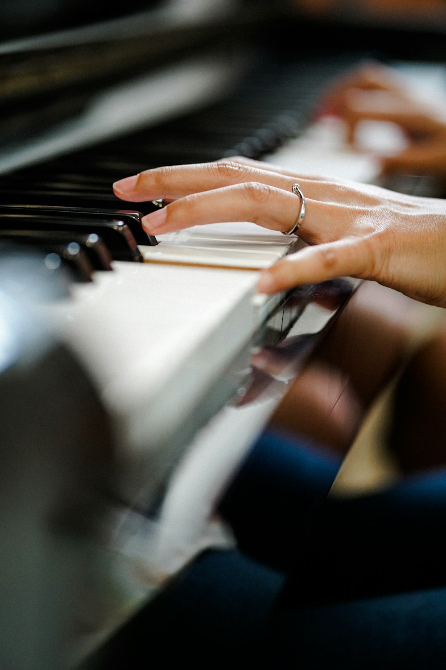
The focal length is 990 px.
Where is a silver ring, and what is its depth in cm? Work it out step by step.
Location: (300, 211)
Edges: (293, 234), (298, 184)
Size in the image = √((298 − 293)² + (234 − 184)²) = 50 px
Physical size ≈ 1.8 cm
Distance = focal length × physical size / size in the image = 990 × 1.8 / 50 = 35.6 cm
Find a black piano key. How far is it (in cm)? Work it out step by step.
Location: (73, 261)
Edges: (54, 244), (92, 277)
Size in the image = √((92 − 54)² + (277 − 244)²) = 50 px
Physical size ≈ 1.5 cm
Distance = focal length × physical size / size in the image = 990 × 1.5 / 50 = 29.7 cm
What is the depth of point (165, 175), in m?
0.351
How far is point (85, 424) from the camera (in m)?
0.250
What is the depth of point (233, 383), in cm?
29.5
